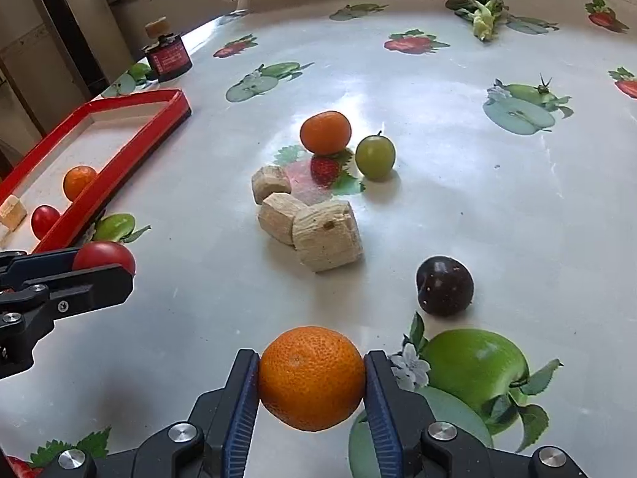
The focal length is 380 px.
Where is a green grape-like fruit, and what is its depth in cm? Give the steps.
Location: (375, 152)
Opposite edges: (365, 176), (385, 136)
Size in pixels = √((385 − 365)² + (176 − 136)²) = 45 px
Real size ≈ 2.8 cm
Depth = focal length × real size / size in pixels = 380 × 2.8 / 45 = 23.6 cm
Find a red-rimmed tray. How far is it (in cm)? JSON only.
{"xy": [109, 135], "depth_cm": 38.4}
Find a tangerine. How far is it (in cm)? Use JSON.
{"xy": [310, 373], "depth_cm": 10.5}
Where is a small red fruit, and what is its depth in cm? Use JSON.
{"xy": [96, 254], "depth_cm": 16.5}
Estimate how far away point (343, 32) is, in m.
0.427
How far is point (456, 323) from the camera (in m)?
0.163
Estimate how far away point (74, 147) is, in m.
0.397
